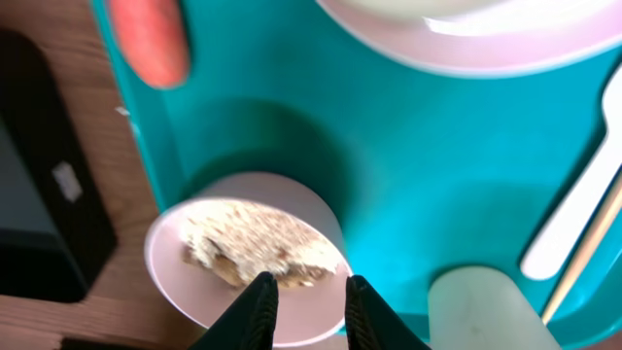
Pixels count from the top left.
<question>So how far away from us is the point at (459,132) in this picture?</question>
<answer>6.4 inches</answer>
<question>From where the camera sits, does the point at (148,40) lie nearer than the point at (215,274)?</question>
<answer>yes</answer>
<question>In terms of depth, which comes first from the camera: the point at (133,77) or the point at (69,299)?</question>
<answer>the point at (133,77)</answer>
